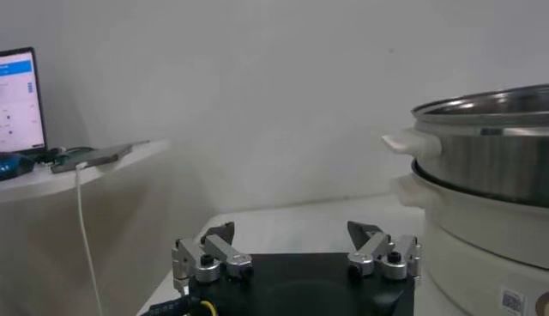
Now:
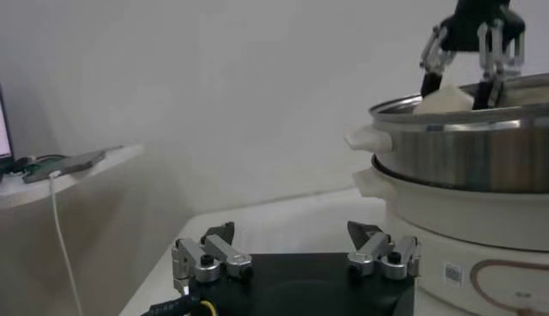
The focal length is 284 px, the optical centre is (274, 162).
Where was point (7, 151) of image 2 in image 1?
[41, 142]
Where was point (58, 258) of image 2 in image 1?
[83, 249]
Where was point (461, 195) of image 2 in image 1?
[529, 211]
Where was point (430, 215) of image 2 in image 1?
[484, 231]
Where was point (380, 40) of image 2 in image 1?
[419, 39]
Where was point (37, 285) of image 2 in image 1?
[63, 273]
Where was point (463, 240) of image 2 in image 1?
[527, 263]
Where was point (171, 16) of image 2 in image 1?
[203, 12]
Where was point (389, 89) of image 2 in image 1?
[426, 91]
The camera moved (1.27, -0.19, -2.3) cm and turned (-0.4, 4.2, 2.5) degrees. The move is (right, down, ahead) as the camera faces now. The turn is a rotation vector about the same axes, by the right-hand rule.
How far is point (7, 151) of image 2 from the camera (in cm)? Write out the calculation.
Match in image 1: (41, 142)
Lens distortion: small
Corrected for the turn = (41, 142) rotated by (0.4, -4.2, -2.5) degrees = (3, 150)
Disparity in x = 3 − 7 = -4 px, too small to triangulate
Estimated depth ≈ 60.9 cm
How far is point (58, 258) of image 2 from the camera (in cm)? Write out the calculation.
Match in image 1: (83, 249)
Lens distortion: small
Corrected for the turn = (83, 249) rotated by (0.4, -4.2, -2.5) degrees = (56, 261)
Disparity in y = 261 − 258 = 3 px, too small to triangulate
Estimated depth ≈ 78.6 cm
